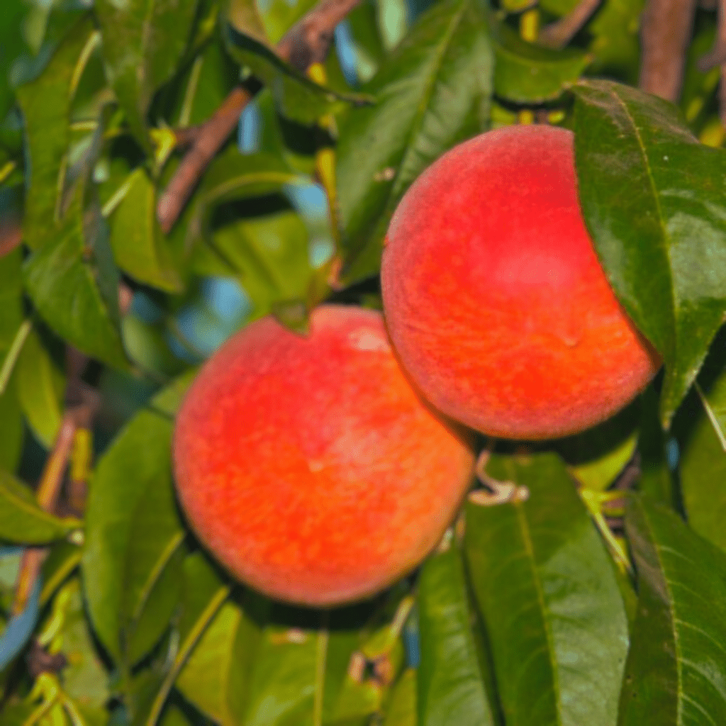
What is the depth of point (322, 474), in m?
1.53
